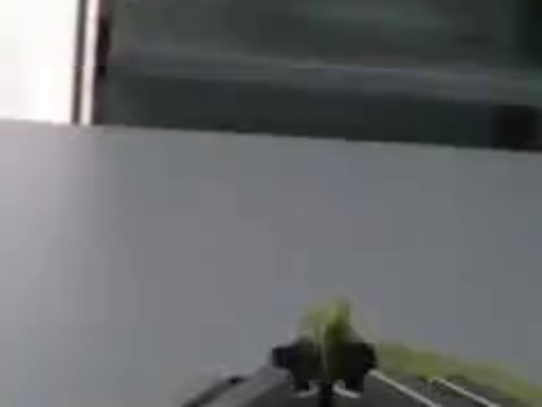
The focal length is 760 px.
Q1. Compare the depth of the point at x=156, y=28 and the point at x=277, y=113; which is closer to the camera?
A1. The point at x=156, y=28.

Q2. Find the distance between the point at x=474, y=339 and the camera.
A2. 0.4 m.

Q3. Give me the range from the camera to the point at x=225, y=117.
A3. 1.5 m.

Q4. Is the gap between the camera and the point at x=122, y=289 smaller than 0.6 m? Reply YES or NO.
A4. YES.

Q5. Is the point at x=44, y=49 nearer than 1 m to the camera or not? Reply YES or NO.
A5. NO.

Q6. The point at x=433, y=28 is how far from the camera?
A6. 1.6 m.

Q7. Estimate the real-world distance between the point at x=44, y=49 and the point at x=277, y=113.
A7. 0.5 m.

